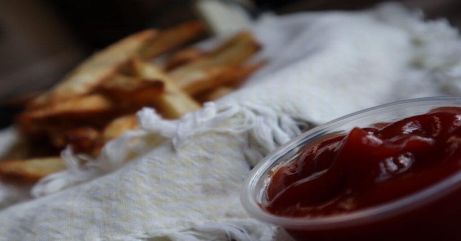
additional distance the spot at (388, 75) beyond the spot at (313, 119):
5.4 centimeters.
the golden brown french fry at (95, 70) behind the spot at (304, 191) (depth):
13.6 centimeters.
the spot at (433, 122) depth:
23.8 centimeters.
